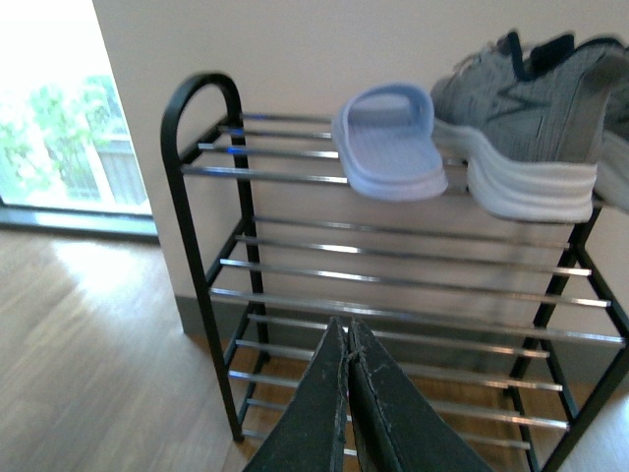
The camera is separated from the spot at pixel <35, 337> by 91.2 cm.
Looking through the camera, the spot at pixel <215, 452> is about 66.4 cm away.
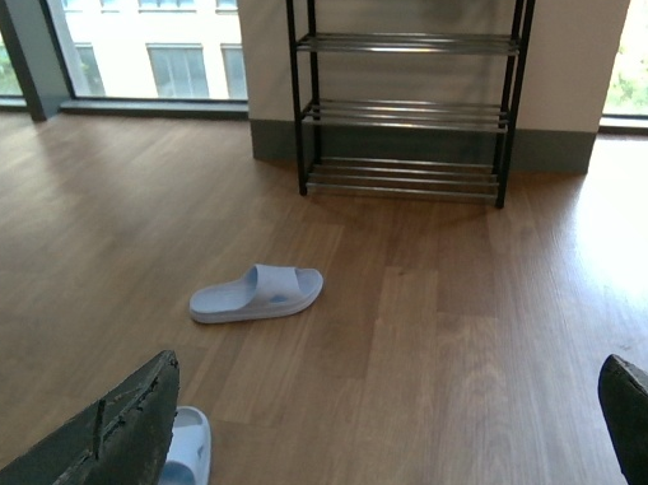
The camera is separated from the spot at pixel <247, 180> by 140.1 cm.
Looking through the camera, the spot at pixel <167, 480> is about 60.5 cm away.
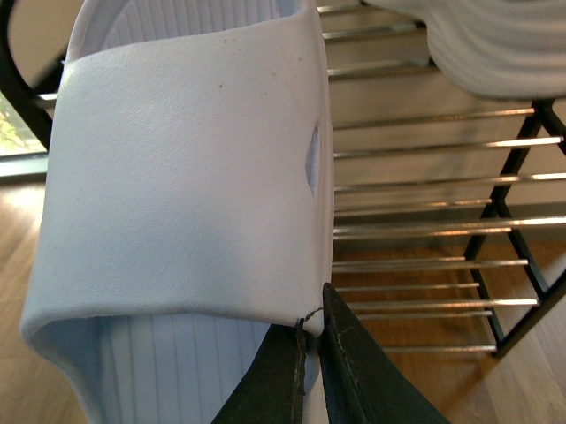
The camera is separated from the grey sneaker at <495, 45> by 16.0 cm.
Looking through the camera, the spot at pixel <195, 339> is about 12.6 cm away.
